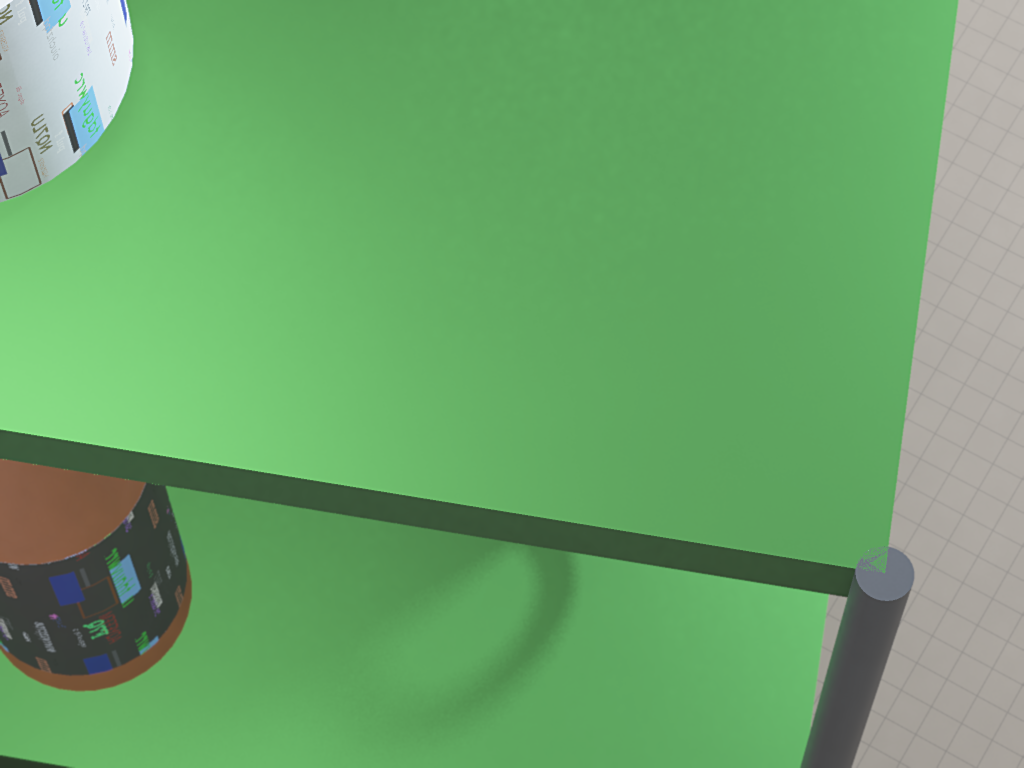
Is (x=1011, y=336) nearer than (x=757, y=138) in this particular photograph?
No

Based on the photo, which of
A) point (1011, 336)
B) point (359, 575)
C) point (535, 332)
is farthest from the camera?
point (1011, 336)

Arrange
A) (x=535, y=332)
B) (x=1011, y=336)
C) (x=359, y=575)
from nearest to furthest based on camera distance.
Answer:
(x=535, y=332) < (x=359, y=575) < (x=1011, y=336)

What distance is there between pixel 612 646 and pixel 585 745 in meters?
0.035

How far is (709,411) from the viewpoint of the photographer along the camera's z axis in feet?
2.067

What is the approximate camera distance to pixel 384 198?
0.656 metres

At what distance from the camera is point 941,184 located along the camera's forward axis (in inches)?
38.60

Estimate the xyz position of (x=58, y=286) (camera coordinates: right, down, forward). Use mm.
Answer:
(-109, -23, 646)

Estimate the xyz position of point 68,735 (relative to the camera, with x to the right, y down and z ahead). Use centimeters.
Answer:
(-14.4, 11.4, 87.0)

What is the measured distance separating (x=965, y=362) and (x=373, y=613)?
23.0 cm

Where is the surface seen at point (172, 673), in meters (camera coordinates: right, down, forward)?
(-0.111, 0.095, 0.879)

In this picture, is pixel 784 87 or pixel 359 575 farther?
pixel 359 575

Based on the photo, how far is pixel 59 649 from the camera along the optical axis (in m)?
0.842

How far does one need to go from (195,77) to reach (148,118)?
16mm

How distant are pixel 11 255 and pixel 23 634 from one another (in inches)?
8.58

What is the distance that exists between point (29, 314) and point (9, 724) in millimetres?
266

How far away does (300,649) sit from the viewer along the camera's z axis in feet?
2.896

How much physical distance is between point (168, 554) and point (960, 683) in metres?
0.266

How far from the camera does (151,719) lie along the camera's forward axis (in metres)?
0.872

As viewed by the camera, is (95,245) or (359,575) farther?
(359,575)

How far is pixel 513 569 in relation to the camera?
0.895 m

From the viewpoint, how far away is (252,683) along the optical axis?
0.878 metres

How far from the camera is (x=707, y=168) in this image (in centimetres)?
66.0
